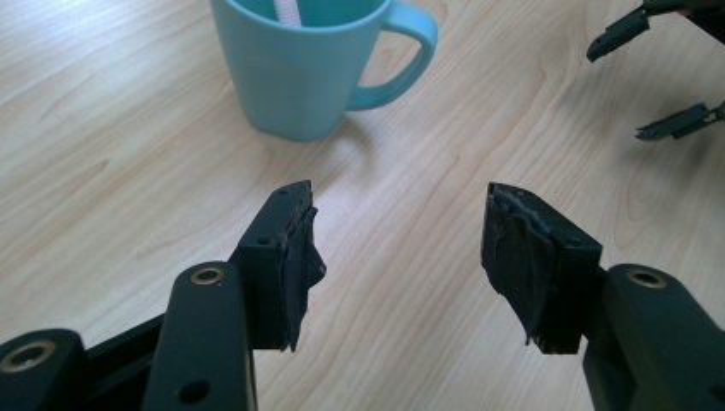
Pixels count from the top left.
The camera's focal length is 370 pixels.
The distance from the camera to the spot at pixel x=599, y=209 is 277 mm.
The distance from the camera to the spot at pixel x=542, y=117 is 303 mm.
The camera depth at the spot at pixel x=269, y=298 is 77 mm.
The depth of the spot at pixel x=373, y=394 is 197 mm.
Between the spot at pixel x=613, y=360 and the spot at pixel x=0, y=117, the one lying at greater depth is the spot at pixel x=0, y=117.
